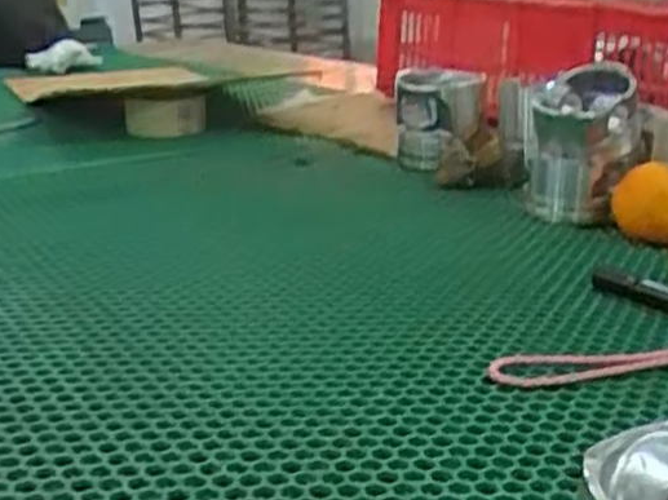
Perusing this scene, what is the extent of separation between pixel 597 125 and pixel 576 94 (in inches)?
2.16

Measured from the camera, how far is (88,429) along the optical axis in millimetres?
450

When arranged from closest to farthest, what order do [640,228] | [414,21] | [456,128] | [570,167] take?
[640,228]
[570,167]
[456,128]
[414,21]

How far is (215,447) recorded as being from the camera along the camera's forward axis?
0.438m

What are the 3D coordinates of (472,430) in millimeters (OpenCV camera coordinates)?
(66, 87, 450)

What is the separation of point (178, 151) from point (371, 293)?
0.493 meters

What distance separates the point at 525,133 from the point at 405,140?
12.9 cm

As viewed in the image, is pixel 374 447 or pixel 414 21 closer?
pixel 374 447

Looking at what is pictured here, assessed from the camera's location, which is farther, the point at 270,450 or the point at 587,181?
the point at 587,181

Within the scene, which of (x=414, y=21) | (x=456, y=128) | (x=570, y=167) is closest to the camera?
(x=570, y=167)

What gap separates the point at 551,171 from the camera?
78.9 cm

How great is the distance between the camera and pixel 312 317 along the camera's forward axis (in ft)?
1.906

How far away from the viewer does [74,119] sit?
1128 millimetres

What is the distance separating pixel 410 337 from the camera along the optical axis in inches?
21.73

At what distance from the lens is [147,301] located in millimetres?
610

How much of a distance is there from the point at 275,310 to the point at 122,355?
10.5 cm

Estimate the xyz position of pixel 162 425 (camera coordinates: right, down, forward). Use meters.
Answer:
(-0.084, 0.086, 0.457)

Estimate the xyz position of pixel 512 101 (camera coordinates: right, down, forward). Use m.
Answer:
(0.170, -0.142, 0.905)

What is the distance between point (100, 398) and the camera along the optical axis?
478mm

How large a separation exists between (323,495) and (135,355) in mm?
175

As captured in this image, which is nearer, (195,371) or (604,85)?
(195,371)

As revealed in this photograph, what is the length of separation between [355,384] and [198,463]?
0.361ft

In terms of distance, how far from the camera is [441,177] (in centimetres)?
89.4
